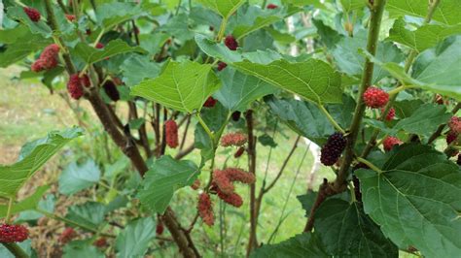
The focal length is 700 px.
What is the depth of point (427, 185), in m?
0.510
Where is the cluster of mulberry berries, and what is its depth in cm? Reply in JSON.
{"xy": [228, 184], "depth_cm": 59.4}
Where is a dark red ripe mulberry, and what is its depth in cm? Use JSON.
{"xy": [333, 149], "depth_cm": 53.0}
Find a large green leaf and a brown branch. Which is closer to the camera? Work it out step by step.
Large green leaf: at (283, 71), depth ~ 48.1 cm
Brown branch: at (253, 187), depth ~ 85.1 cm
Compare the depths: 48.1 < 85.1
Answer: large green leaf
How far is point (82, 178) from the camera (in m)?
0.966
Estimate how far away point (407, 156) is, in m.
0.524
